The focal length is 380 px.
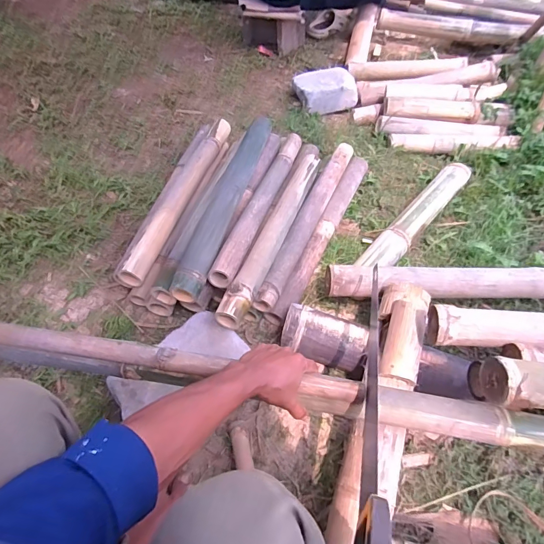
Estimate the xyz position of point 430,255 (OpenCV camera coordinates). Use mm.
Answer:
(434, -46, 1049)

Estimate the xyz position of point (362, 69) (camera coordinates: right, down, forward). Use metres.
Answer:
(0.355, -0.793, 1.497)

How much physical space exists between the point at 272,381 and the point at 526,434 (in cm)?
38.8

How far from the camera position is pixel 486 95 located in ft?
4.96

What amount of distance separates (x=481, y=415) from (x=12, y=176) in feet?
4.17

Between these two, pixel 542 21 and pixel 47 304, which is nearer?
pixel 47 304

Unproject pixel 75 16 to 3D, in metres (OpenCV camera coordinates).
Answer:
(-0.942, -1.224, 1.830)

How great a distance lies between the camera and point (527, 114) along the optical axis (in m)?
1.30

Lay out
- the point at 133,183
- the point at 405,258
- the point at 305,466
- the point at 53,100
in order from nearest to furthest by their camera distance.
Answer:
the point at 305,466, the point at 405,258, the point at 133,183, the point at 53,100

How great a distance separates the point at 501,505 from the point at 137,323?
0.79 m

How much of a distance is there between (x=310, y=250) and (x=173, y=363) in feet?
1.56

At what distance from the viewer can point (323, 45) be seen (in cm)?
183.9

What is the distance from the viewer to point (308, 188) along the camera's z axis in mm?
1041

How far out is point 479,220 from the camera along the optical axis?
110.6 cm

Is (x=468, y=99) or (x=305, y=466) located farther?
(x=468, y=99)

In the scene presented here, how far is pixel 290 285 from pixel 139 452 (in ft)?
1.90

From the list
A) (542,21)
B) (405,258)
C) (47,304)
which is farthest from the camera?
(542,21)

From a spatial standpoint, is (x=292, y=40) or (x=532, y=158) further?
(x=292, y=40)

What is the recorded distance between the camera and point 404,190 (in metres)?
1.21

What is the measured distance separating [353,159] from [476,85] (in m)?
0.65

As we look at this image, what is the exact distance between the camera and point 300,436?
0.75 m

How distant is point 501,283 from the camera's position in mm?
818

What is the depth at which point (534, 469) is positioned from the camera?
71.0 cm
